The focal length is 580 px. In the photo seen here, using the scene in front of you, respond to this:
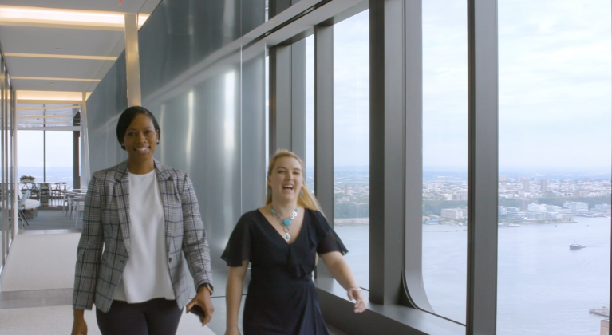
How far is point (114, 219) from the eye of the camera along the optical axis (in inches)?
90.4

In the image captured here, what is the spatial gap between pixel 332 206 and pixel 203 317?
437 cm

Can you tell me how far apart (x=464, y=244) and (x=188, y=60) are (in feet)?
12.8

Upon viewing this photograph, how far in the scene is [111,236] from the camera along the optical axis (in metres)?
2.29

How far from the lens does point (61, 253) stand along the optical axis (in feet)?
27.4

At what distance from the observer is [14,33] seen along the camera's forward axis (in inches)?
299

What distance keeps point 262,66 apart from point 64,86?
478 cm

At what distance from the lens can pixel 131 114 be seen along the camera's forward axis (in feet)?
7.95

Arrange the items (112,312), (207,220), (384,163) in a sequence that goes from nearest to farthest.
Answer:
(112,312)
(384,163)
(207,220)

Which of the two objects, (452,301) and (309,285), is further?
(452,301)

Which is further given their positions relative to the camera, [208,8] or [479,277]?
[208,8]

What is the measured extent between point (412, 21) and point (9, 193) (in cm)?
779

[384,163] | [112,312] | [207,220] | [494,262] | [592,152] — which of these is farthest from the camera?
[207,220]

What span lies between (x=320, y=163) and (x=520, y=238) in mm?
3049

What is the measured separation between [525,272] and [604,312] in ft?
2.09

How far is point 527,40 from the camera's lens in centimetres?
382

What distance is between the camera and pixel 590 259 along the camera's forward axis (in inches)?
133

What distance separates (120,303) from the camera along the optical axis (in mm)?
2266

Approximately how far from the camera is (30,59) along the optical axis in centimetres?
919

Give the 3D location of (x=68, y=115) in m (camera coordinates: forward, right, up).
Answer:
(11.62, -4.78, 1.05)

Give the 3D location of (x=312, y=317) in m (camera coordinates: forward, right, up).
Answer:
(2.37, 0.03, -0.62)

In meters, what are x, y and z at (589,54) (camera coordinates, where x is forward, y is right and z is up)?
(3.42, 1.67, 0.67)
